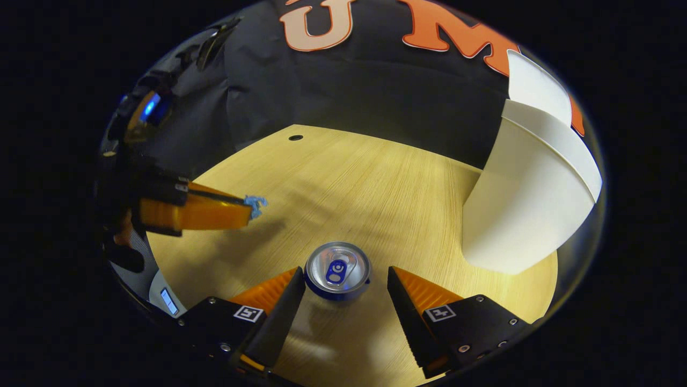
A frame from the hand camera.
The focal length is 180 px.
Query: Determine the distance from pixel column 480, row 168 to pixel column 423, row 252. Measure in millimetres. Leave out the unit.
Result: 442
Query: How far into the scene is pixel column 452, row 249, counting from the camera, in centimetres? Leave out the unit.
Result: 22.8
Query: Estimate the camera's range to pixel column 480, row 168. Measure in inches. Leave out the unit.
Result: 17.1
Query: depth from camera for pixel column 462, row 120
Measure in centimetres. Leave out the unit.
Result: 34.6
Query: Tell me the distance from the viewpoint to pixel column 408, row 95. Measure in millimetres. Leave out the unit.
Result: 374
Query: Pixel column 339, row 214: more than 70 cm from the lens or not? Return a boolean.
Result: False
